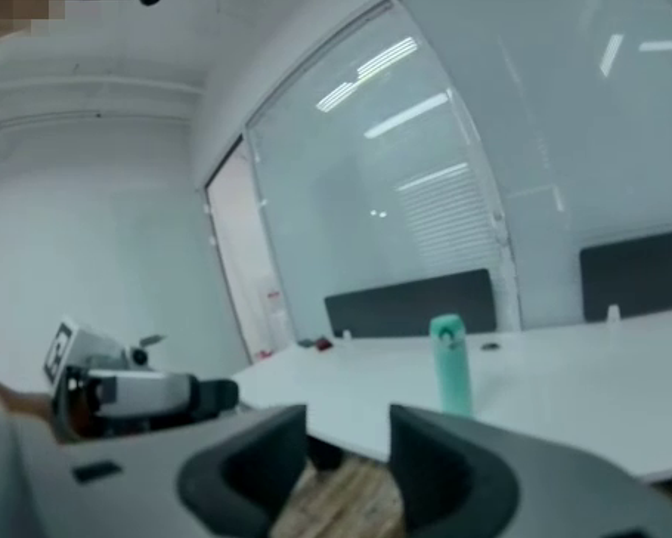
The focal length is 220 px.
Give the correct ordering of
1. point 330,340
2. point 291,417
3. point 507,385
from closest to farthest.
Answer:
1. point 291,417
2. point 507,385
3. point 330,340

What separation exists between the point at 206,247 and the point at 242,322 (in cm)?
85.8

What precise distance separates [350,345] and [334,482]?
822mm

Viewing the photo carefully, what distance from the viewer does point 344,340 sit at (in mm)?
1112

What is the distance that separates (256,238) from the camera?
201.1cm

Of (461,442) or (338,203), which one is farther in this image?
(338,203)

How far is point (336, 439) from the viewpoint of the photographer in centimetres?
41.4

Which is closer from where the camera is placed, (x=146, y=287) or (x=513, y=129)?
(x=513, y=129)

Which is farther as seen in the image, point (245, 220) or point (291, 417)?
point (245, 220)

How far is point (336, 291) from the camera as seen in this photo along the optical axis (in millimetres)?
1166

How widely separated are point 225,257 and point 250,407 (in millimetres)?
1835

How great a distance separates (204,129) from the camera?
6.662 ft

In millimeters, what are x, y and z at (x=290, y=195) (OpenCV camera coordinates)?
(-272, -439, 1308)

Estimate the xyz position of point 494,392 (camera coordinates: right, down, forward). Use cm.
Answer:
(36.7, 27.6, 39.6)

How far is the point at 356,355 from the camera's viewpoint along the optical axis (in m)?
0.877

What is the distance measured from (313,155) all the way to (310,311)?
0.876 meters

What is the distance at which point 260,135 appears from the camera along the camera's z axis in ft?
4.736

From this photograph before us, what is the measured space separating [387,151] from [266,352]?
2.264 meters

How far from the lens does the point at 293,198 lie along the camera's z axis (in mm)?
1292

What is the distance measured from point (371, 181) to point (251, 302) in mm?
1969

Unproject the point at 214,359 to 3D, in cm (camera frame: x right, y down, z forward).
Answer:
(-116.4, 83.6, 185.9)

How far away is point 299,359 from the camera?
1025 millimetres

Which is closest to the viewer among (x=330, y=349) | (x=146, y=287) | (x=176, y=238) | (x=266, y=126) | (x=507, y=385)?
(x=507, y=385)
